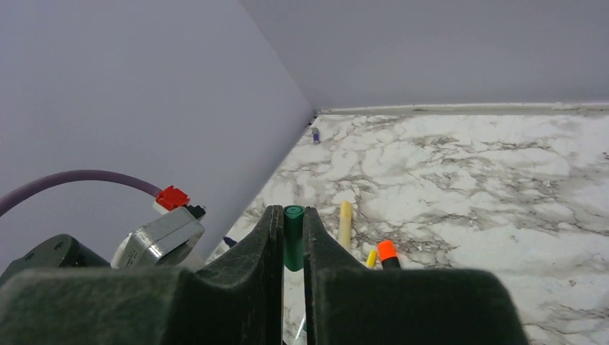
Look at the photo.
**How far is the point at x=574, y=119 away from the point at x=266, y=318?
[1] 0.623 m
[2] 0.065 m
[3] 0.138 m
[4] 0.293 m**
[1] 0.623 m

**Next: the point at x=586, y=113 or the point at x=72, y=264, which is closer to the camera?
[1] the point at x=586, y=113
[2] the point at x=72, y=264**
[2] the point at x=72, y=264

**Give me the depth of the point at x=112, y=16.
[1] 1.304 m
[2] 0.286 m
[3] 0.134 m
[4] 0.611 m**
[4] 0.611 m

**Depth to the point at x=396, y=206, please.
[1] 0.797 m
[2] 0.567 m**
[2] 0.567 m

**With the point at x=266, y=318 as zero, what's the depth of the point at x=396, y=23?
[1] 0.523 m
[2] 0.212 m
[3] 0.333 m**
[1] 0.523 m

**What's the distance to the point at x=574, y=119 from the camera position?
[1] 0.495 m
[2] 0.836 m**
[1] 0.495 m

**how far the point at x=586, y=113 from the point at x=72, y=264
[1] 0.689 m
[2] 1.143 m**
[1] 0.689 m

